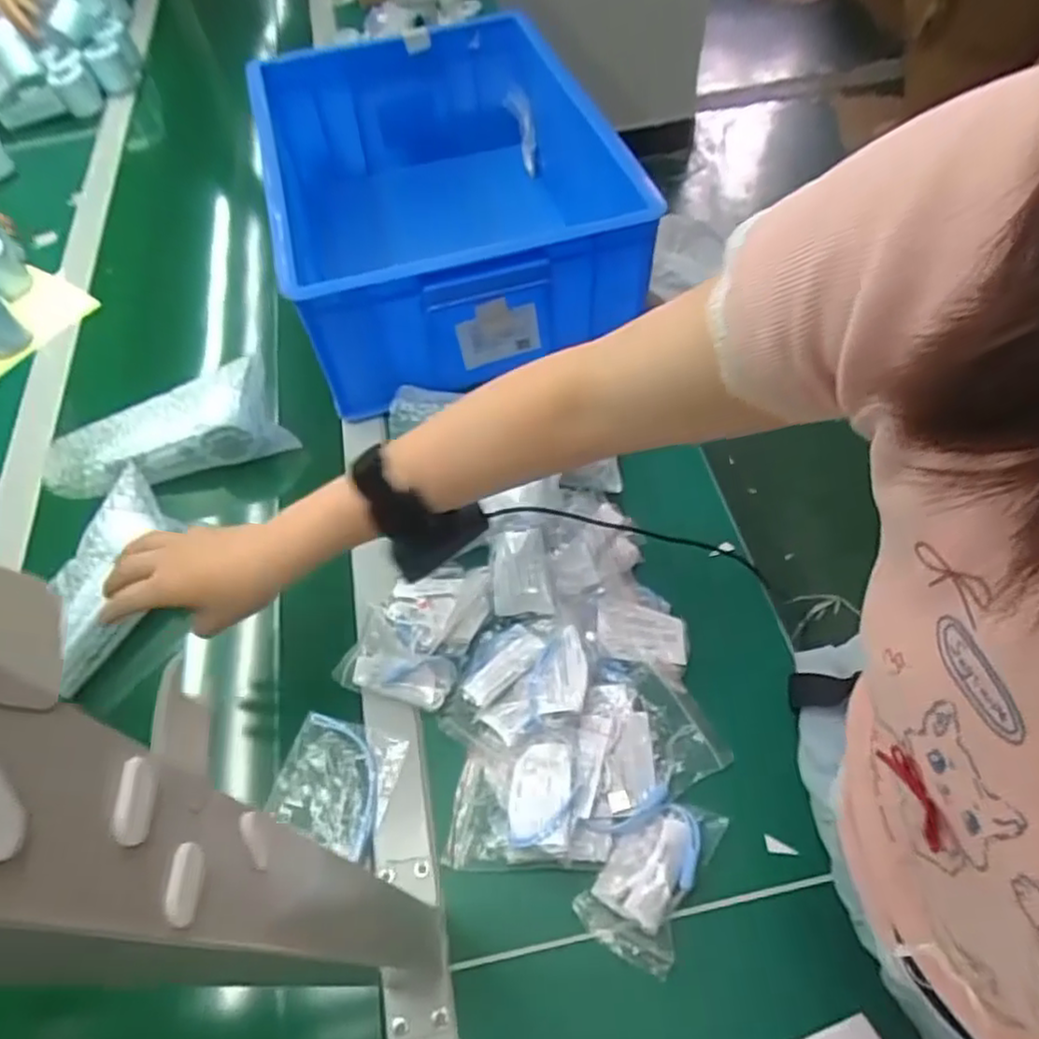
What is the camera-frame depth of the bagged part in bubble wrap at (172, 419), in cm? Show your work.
Opposite edges: (42, 484), (275, 419)
Actual size across the line of sight ≈ 23.2 cm
Size in the image = √((275 - 42)² + (484 - 419)²) = 242 px
Focal length ≈ 690 px
Depth = focal length × actual size / size in the image = 690 × 23.2 / 242 = 66.1 cm
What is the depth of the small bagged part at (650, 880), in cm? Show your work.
Opposite edges: (684, 805), (623, 960)
Actual size across the line of sight ≈ 11.1 cm
Size in the image = √((684 - 623)² + (960 - 805)²) = 167 px
Depth = focal length × actual size / size in the image = 690 × 11.1 / 167 = 45.9 cm
